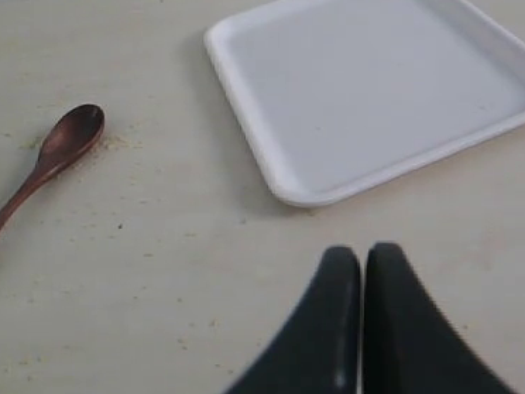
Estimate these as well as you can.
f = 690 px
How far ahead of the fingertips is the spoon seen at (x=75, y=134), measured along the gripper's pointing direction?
Close to 34.0 cm.
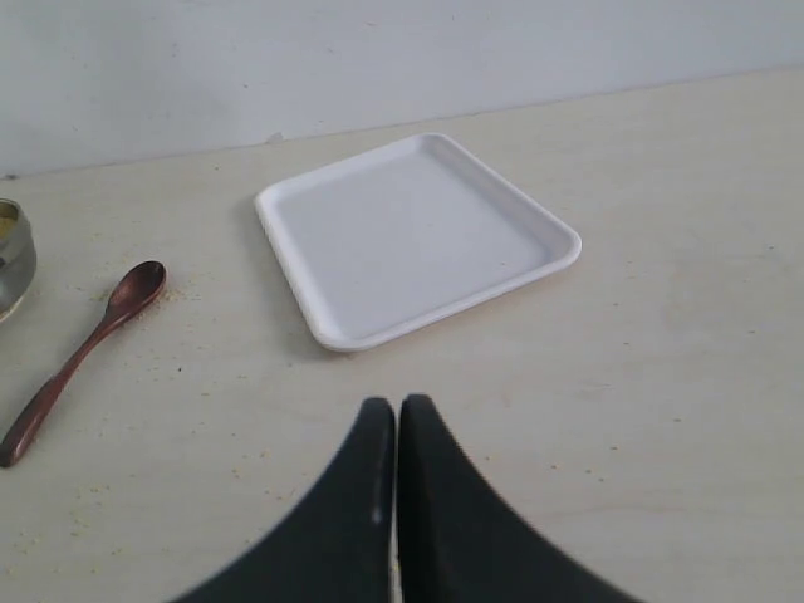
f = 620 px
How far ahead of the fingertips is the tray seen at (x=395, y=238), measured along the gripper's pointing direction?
Close to 36.6 cm.
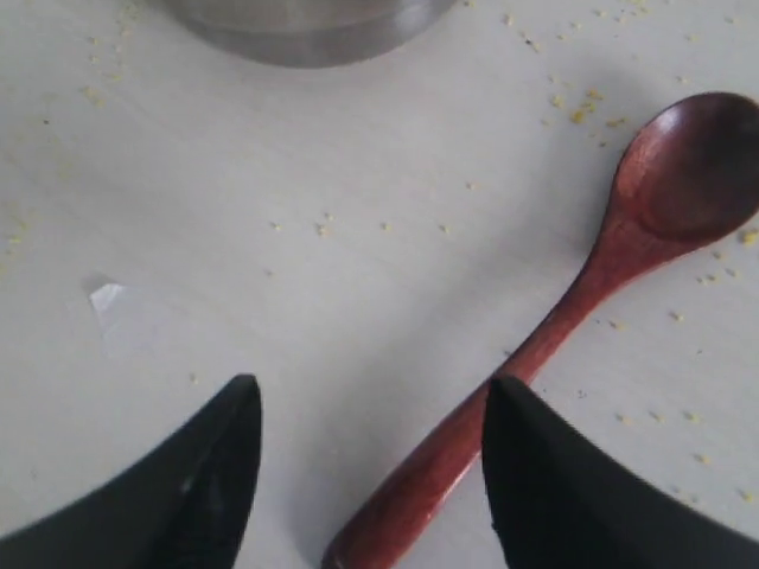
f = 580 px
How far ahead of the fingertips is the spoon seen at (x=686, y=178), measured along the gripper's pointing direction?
Close to 7.0 cm.
